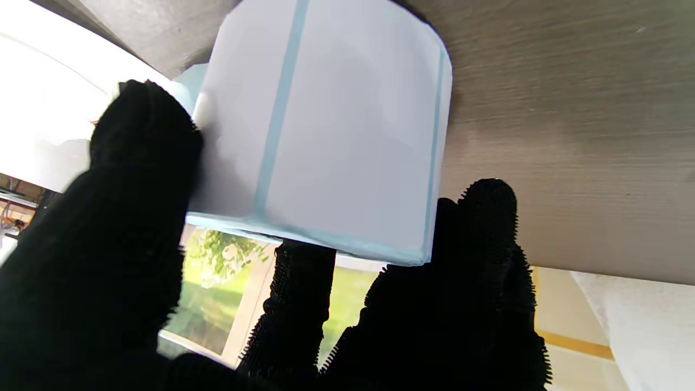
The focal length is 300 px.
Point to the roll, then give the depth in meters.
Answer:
(331, 130), 0.067 meters

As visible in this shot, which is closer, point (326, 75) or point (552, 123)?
point (326, 75)

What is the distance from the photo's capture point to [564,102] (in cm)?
9.5

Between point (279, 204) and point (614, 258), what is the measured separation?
270 mm

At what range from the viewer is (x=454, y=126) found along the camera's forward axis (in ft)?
0.402

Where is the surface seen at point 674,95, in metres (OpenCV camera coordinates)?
(0.095, -0.032, 0.082)

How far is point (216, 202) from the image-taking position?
68mm

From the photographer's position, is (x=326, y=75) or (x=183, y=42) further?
(x=183, y=42)

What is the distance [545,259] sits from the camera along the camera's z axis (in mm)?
267

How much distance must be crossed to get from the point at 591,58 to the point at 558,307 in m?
0.268

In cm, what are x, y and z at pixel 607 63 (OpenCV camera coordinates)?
(7.2, -3.9, 7.9)

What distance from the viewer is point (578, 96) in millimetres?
91

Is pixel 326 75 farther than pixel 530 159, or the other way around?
pixel 530 159

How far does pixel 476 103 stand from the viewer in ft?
0.348

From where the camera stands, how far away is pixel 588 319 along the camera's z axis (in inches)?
10.09

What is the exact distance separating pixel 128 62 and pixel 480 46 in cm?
14.4

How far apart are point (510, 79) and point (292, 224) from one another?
81mm

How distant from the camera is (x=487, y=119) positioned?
11.3 centimetres
